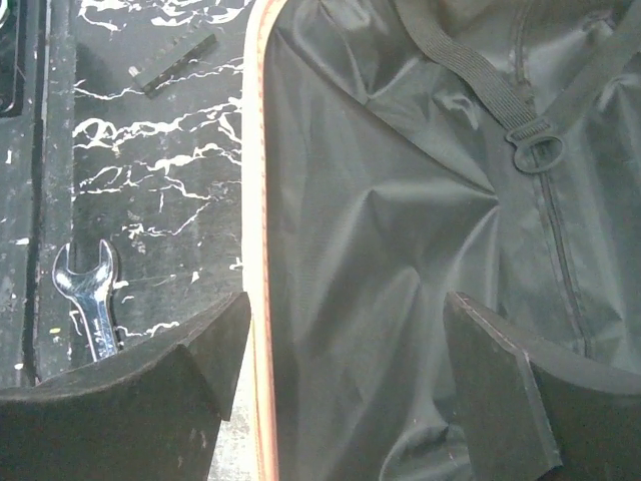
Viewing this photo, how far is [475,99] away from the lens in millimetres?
330

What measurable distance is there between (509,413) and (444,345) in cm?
20.1

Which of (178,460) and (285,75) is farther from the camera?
(285,75)

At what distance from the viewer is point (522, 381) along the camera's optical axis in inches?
3.02

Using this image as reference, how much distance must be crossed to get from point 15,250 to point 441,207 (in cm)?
33.1

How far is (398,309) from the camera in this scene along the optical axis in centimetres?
26.5

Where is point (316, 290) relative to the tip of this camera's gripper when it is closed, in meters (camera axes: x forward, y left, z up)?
(0.092, 0.010, -0.007)

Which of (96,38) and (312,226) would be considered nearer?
(312,226)

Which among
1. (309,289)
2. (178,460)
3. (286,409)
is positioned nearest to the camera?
(178,460)

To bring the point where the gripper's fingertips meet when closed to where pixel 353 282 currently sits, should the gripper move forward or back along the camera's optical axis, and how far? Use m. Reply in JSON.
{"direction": "forward", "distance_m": 0.100}

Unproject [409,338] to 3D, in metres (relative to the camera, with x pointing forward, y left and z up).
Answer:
(0.270, -0.056, -0.062)

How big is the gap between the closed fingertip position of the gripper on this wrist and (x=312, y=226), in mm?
104

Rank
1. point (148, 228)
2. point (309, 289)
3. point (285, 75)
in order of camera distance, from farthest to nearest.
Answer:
point (148, 228), point (285, 75), point (309, 289)

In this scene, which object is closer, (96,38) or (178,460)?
(178,460)

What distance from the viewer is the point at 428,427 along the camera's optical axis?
0.274 m

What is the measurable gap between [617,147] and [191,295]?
1.100 ft

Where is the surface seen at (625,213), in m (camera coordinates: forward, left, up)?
(0.295, -0.219, 0.019)

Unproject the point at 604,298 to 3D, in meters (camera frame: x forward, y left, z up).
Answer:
(0.290, -0.200, -0.041)

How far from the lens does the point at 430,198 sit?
0.269 m

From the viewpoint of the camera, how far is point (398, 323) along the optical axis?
0.866 feet

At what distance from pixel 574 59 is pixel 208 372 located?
0.356m

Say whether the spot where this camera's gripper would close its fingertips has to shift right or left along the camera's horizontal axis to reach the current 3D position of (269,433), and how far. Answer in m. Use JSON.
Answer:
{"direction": "left", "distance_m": 0.032}

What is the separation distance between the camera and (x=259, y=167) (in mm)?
233

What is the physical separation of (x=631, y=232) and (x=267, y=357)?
26.6cm

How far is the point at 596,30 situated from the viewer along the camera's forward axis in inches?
12.48

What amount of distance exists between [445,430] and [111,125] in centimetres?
35.0

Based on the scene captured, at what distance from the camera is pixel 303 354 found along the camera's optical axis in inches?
9.10
